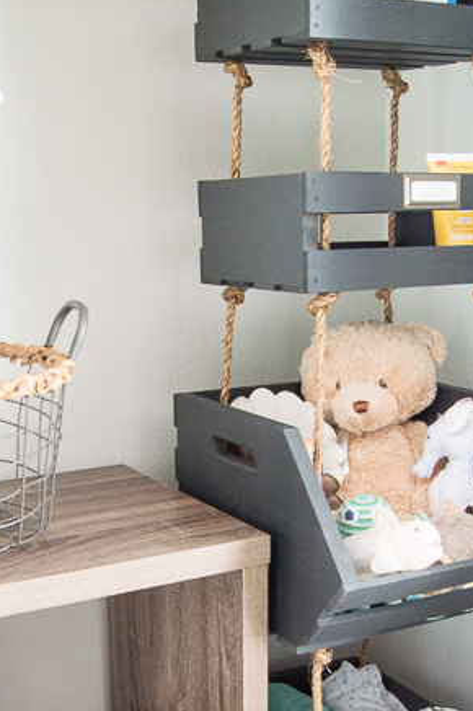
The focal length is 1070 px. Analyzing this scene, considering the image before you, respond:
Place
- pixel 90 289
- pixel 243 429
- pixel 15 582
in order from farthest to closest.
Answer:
1. pixel 90 289
2. pixel 243 429
3. pixel 15 582

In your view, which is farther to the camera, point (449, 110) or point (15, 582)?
point (449, 110)

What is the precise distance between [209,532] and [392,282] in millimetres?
365

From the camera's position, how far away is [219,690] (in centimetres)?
132

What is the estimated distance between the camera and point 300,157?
1766mm

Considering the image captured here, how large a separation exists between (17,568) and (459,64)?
1.01 meters

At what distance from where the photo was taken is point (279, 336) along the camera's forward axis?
1761mm

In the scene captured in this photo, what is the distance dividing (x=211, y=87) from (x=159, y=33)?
11 cm

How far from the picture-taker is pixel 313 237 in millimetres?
1222

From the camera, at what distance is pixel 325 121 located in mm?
1232

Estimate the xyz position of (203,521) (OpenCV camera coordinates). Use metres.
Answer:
(-0.04, 0.20, 1.31)

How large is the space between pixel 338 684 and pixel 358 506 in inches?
15.3

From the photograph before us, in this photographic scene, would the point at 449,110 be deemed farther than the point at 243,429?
Yes

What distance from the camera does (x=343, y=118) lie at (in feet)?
5.88

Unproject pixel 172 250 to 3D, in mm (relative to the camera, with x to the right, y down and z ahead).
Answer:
(-96, -156, 1634)

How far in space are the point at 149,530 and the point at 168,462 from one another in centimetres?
41

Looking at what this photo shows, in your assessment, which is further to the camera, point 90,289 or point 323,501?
point 90,289

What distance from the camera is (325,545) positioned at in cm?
118

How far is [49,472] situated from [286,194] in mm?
418

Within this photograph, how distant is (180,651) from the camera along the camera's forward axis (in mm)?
1405

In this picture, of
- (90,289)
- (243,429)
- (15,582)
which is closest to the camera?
(15,582)

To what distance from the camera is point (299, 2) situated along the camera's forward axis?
1.20 metres

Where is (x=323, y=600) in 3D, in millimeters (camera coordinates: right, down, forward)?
(98, 276, 1182)
